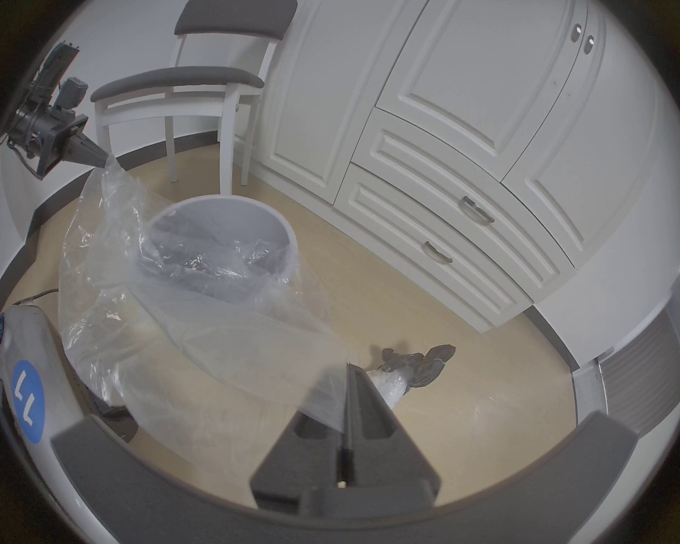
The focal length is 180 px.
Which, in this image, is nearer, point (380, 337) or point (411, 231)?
point (380, 337)

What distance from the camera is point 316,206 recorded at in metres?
0.71

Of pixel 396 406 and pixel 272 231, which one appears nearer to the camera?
pixel 272 231

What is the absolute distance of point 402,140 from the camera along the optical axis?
0.43 meters

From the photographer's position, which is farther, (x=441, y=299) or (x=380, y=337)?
(x=441, y=299)

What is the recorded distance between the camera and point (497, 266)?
1.536 ft

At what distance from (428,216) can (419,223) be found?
3.9 centimetres

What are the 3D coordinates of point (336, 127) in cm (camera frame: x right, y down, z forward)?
(-1.2, -45.7, 48.8)

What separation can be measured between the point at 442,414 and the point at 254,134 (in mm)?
1199

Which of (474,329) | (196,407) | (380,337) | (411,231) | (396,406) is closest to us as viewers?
(196,407)

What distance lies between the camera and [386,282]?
63.1 centimetres

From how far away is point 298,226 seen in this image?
65.4cm

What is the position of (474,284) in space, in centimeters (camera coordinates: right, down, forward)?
(46.0, 3.9, 54.6)

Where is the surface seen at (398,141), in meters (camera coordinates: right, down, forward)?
(0.162, -0.364, 0.433)

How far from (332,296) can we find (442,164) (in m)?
0.47

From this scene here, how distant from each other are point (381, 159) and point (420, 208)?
0.608 ft

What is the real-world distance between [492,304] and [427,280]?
264 millimetres

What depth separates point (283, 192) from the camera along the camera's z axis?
75.4 centimetres

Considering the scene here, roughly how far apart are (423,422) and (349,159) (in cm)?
78.1

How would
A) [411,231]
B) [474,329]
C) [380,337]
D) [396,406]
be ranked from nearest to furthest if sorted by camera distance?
[396,406] → [380,337] → [411,231] → [474,329]

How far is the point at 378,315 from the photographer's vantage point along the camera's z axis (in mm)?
528

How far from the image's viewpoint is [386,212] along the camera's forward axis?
57.9 cm

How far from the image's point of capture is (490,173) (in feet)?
1.18
